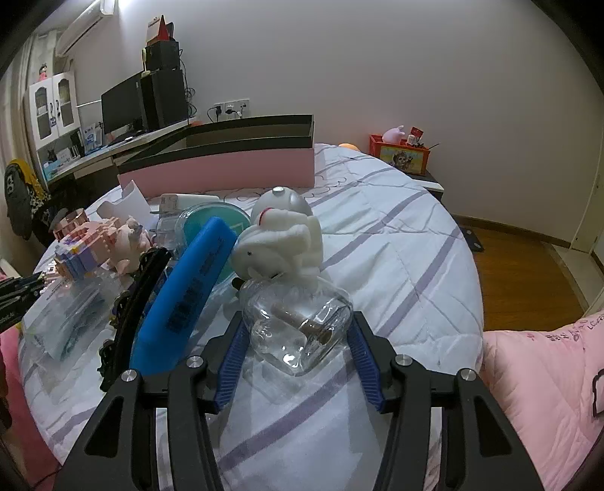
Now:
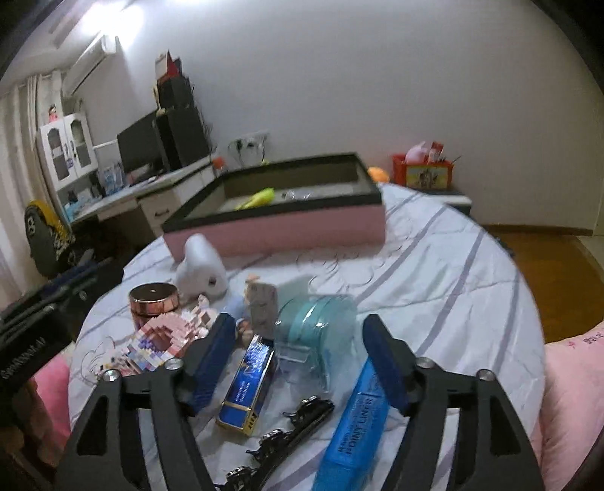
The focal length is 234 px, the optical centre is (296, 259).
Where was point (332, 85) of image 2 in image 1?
[319, 61]
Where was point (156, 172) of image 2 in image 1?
[134, 133]
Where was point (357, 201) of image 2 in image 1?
[287, 144]
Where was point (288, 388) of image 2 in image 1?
hidden
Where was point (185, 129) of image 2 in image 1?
[167, 91]
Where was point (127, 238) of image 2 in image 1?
hidden
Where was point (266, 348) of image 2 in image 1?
hidden
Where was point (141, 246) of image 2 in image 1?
hidden
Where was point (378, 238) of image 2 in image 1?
[307, 182]
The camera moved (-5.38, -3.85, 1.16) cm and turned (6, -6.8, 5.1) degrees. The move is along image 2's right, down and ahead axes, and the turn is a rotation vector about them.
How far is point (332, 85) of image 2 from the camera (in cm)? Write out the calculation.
In image 1: (319, 61)
Lens distortion: too large to triangulate
Depth ≈ 102.9 cm
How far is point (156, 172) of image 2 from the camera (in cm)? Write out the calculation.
In image 1: (134, 133)
Lens distortion: too large to triangulate
Depth ≈ 129.8 cm
